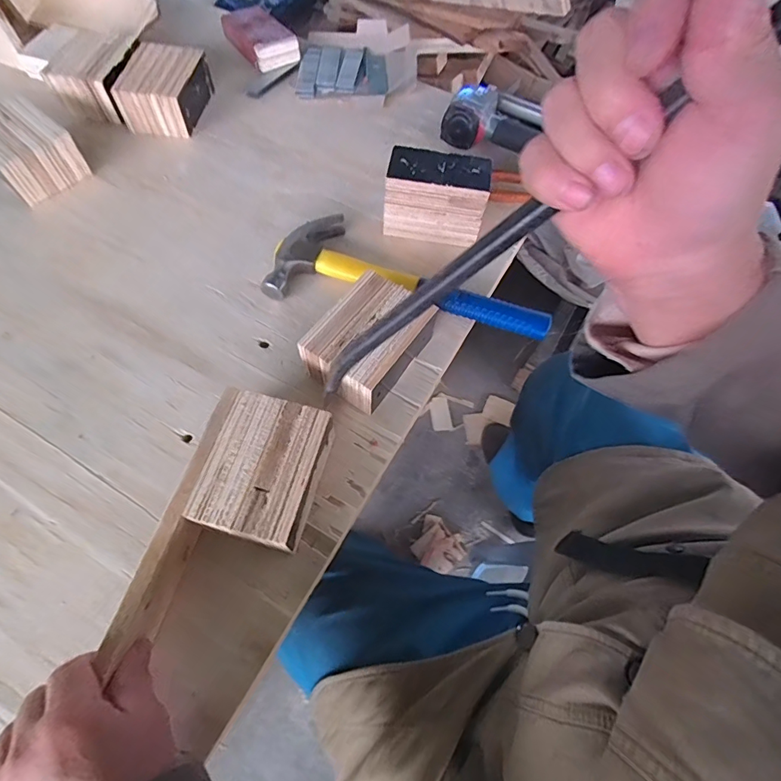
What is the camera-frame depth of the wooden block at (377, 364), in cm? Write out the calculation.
Opposite edges: (409, 291), (341, 395)
Actual size across the view ≈ 13.1 cm
Size in the image = √((409 − 341)² + (395 − 291)²) = 124 px
Focal length ≈ 460 px
Depth = focal length × actual size ÷ size in the image = 460 × 13.1 ÷ 124 = 48.6 cm
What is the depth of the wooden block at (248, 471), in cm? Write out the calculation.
Opposite edges: (285, 399), (239, 538)
Actual size across the view ≈ 13.4 cm
Size in the image = √((285 − 239)² + (538 − 399)²) = 146 px
Depth = focal length × actual size ÷ size in the image = 460 × 13.4 ÷ 146 = 42.2 cm
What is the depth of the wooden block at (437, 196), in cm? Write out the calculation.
Opposite edges: (385, 189), (487, 205)
Actual size across the view ≈ 12.8 cm
Size in the image = √((487 − 385)² + (205 − 189)²) = 103 px
Depth = focal length × actual size ÷ size in the image = 460 × 12.8 ÷ 103 = 57.2 cm
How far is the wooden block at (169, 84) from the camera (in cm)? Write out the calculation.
Opposite edges: (110, 89), (214, 89)
Actual size across the view ≈ 15.2 cm
Size in the image = 214 − 110 = 104 px
Depth = focal length × actual size ÷ size in the image = 460 × 15.2 ÷ 104 = 67.2 cm
